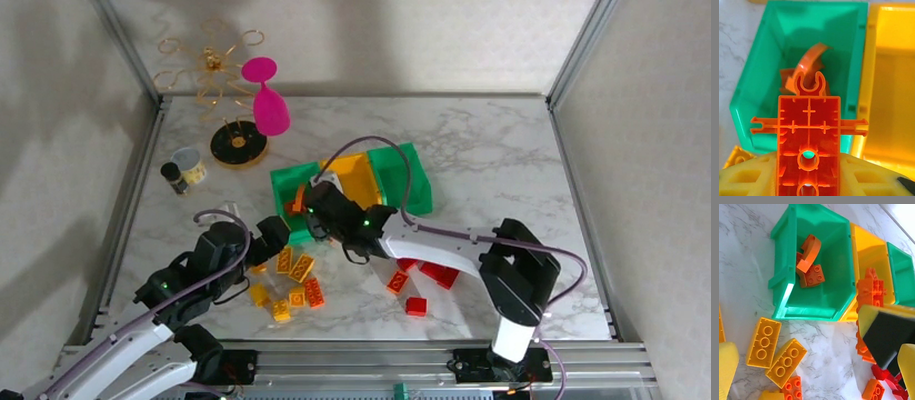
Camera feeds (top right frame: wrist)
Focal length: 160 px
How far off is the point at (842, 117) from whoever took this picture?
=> 5.7in
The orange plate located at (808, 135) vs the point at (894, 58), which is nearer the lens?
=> the orange plate located at (808, 135)
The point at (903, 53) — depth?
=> 9.2in
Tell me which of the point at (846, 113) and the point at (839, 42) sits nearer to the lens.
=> the point at (846, 113)
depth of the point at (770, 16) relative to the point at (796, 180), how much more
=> 4.4in
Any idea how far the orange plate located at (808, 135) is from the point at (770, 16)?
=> 6.5in
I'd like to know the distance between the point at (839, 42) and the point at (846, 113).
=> 5.1in
